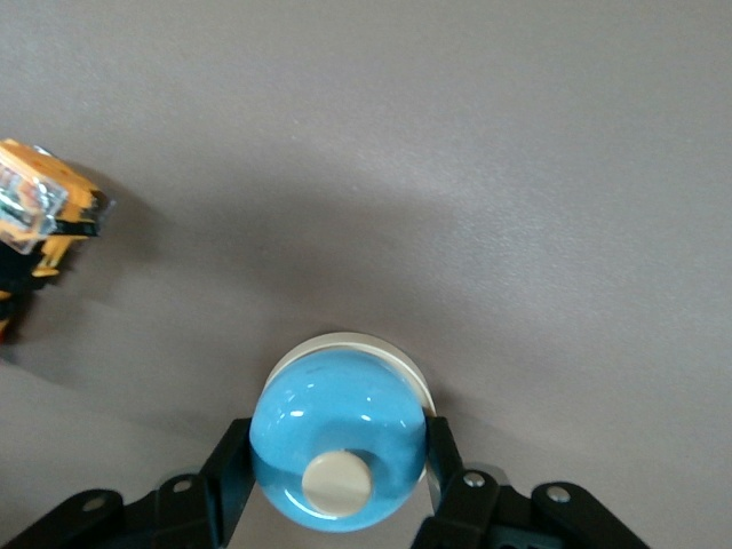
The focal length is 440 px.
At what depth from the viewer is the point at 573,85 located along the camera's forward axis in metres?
0.15

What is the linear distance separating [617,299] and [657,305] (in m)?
0.01

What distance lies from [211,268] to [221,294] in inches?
0.39

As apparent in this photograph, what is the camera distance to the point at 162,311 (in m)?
0.16

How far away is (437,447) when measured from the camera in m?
0.13

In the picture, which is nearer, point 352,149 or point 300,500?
point 300,500

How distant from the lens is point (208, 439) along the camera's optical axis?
0.17m

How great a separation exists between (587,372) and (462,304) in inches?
2.08

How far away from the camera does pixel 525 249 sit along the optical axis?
0.16 metres

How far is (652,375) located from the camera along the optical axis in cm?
16.1

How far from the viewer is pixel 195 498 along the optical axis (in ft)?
0.35

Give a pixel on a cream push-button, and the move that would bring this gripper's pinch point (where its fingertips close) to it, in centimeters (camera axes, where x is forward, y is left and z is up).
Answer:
[339,440], offset (-3.9, -0.2, 1.3)

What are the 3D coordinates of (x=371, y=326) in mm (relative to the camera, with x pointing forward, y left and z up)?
(159, -1, -18)

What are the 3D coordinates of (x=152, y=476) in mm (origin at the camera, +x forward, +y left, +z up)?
(167, 82, -76)

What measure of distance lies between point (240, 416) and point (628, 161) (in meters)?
0.17

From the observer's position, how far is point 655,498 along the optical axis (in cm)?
16.7
